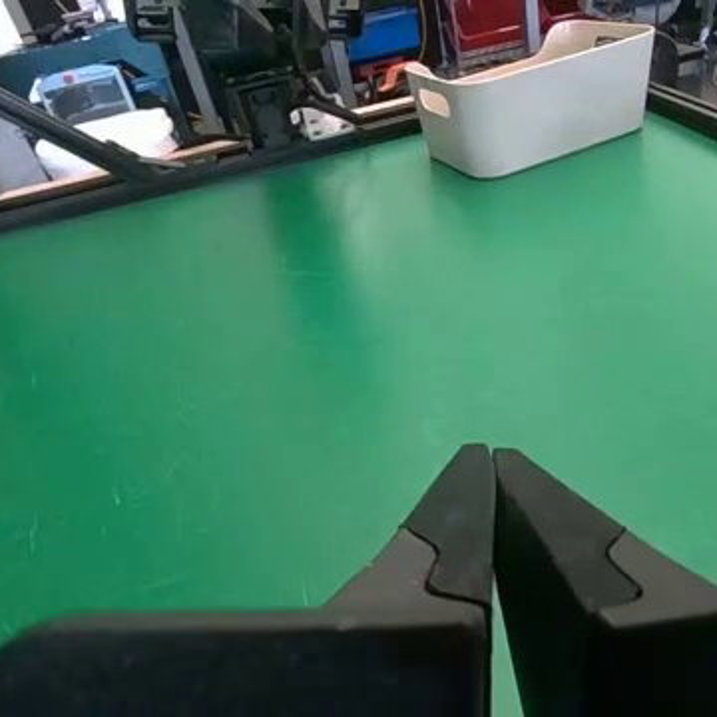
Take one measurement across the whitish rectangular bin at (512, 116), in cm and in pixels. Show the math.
Real size ≈ 20.0 cm
Opposite edges: (422, 129), (648, 66)
Size in pixels = √((648 − 422)² + (129 − 66)²) = 235 px
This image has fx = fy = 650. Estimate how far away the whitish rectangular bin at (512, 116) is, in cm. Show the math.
Depth = focal length × real size ÷ size in pixels = 650 × 20.0 ÷ 235 = 55.3 cm
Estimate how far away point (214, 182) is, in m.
0.671
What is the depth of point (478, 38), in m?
2.913
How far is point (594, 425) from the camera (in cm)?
28.2
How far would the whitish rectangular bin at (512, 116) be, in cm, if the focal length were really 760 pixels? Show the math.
Depth = focal length × real size ÷ size in pixels = 760 × 20.0 ÷ 235 = 64.7 cm
